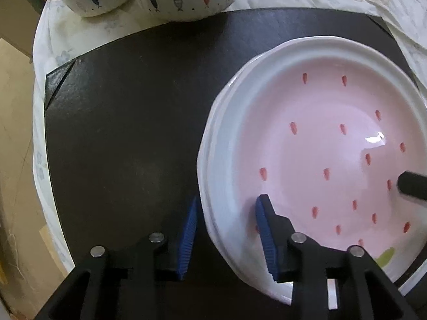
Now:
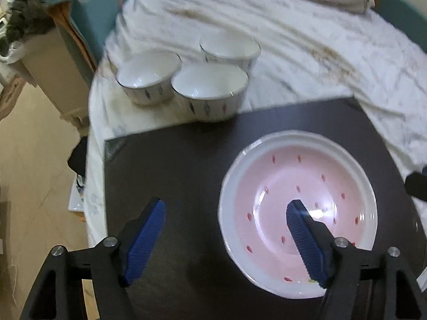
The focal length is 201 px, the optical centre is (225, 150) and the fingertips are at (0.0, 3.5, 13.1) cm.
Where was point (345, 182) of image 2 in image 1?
[406, 125]
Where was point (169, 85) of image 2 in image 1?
out of view
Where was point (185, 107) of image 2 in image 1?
[145, 4]
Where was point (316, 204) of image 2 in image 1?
[367, 159]
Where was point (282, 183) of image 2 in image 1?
[318, 118]
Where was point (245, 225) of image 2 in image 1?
[255, 188]
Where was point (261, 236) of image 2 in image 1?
[282, 204]
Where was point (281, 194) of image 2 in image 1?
[317, 137]
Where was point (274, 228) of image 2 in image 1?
[304, 193]
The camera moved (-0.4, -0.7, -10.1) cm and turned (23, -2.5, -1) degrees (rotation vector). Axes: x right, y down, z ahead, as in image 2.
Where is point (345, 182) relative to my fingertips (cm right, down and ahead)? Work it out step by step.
Same point in image 1: (406, 125)
Lens distortion: too large to triangulate
Depth: about 23.1 cm
Right of the camera: about 16.0 cm
Down from the camera: about 4.3 cm
Offset = (right, down, depth) - fingertips = (16.0, 4.3, 23.1) - (0.0, 3.5, 13.1) = (16.0, 0.8, 10.0) cm
Between the fingers? no
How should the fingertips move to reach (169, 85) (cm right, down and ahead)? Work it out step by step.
Same point in image 1: out of view, so can't triangulate
Depth: about 29.0 cm
Right of the camera: about -8.6 cm
Down from the camera: about -9.9 cm
Offset = (right, down, depth) - fingertips = (-8.6, -9.9, 29.0) - (0.0, 3.5, 13.1) = (-8.6, -13.4, 15.9) cm
Between the fingers? no
